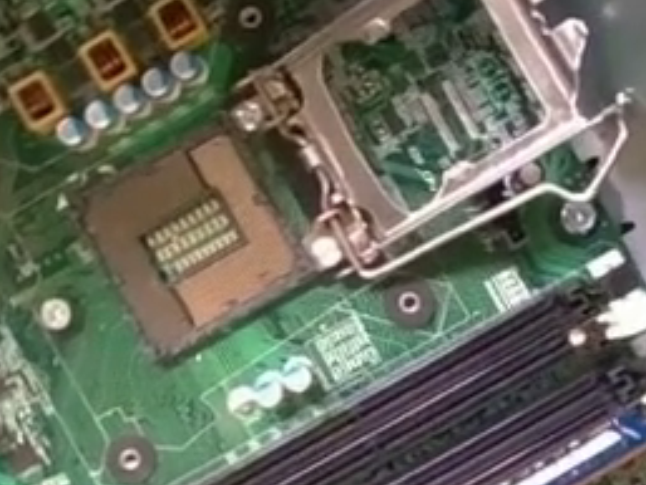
How far off is the spot at x=416, y=337 from whoever took this picture in centimeters? Answer: 23.0
Give the depth of the spot at x=561, y=76 relative to the camera. I need it in centimeters. Answer: 20.5
the depth at the spot at x=41, y=461 in centimeters? Answer: 23.1
How far into the scene is the spot at x=599, y=84, counting from the camera in centimeters? Answer: 20.7
Camera-to-spot at x=345, y=453 range in centimeters? Answer: 22.3
Estimate depth: the spot at x=144, y=134. I need it in centimeters. Answer: 23.2
Please give distance of the spot at x=599, y=84 from the spot at x=416, y=337. I need it in centimeters. Answer: 6.9
